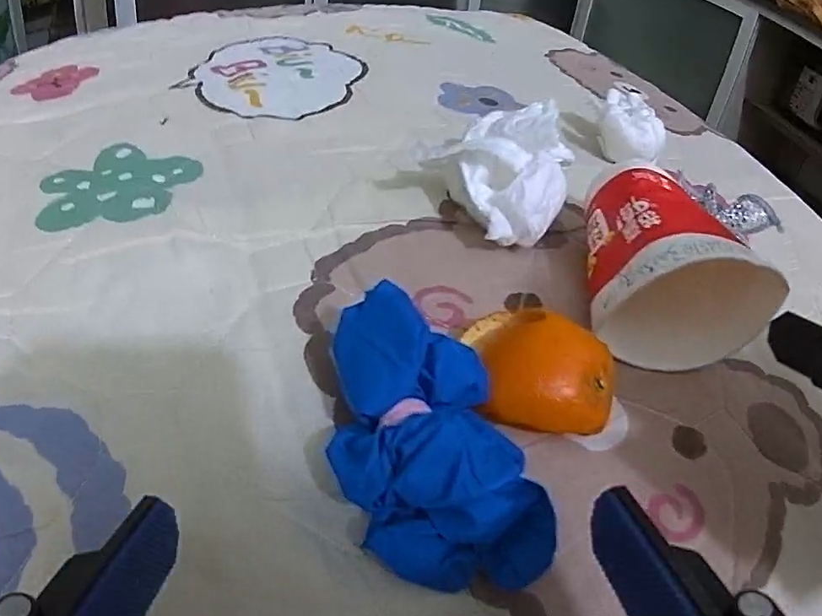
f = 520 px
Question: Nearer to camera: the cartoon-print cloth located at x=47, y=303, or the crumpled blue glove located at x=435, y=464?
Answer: The crumpled blue glove

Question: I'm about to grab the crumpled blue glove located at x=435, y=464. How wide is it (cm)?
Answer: ~4.3 centimetres

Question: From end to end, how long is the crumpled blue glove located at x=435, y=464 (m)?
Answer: ~0.087 metres

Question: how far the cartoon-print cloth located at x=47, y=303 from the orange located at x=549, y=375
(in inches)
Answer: ~7.4 inches

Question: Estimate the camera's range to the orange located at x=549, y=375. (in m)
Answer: ~0.155 metres

